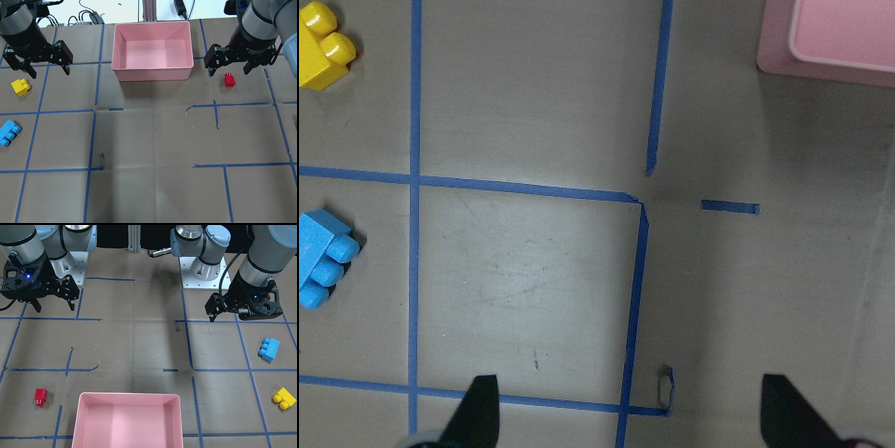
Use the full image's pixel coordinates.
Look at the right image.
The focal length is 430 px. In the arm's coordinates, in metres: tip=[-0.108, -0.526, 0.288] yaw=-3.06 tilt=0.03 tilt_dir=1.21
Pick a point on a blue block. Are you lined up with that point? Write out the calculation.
Blue block: pixel (321, 272)
Spot straight below the gripper: (616, 241)
Error right in the picture ≈ -0.300 m
Error up in the picture ≈ -0.023 m
Picture right, in the arm's axes = (cos(yaw), sin(yaw)) = (cos(-3.06), sin(-3.06)) = (-0.997, -0.082)
Picture up, in the arm's axes = (-sin(yaw), cos(yaw)) = (0.082, -0.997)
Move = error right × picture right + error up × picture up = -0.300 × (-0.997, -0.082) + (-0.023) × (0.082, -0.997) = (0.297, 0.048) m
New position = tip + move = (-0.108, -0.526) + (0.297, 0.048) = (0.189, -0.478) m
Distance to move = √(0.297² + 0.048²) = 0.301 m
Lined up (within 0.02 m)? 0.301 ≥ 0.02, so no
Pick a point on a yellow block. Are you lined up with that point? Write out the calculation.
Yellow block: pixel (321, 45)
Spot straight below the gripper: (616, 241)
Error right in the picture ≈ -0.270 m
Error up in the picture ≈ 0.193 m
Picture right, in the arm's axes = (cos(yaw), sin(yaw)) = (cos(-3.06), sin(-3.06)) = (-0.997, -0.082)
Picture up, in the arm's axes = (-sin(yaw), cos(yaw)) = (0.082, -0.997)
Move = error right × picture right + error up × picture up = -0.270 × (-0.997, -0.082) + 0.193 × (0.082, -0.997) = (0.285, -0.170) m
New position = tip + move = (-0.108, -0.526) + (0.285, -0.170) = (0.177, -0.696) m
Distance to move = √(0.285² + (-0.170)²) = 0.332 m
Lined up (within 0.02 m)? 0.332 ≥ 0.02, so no
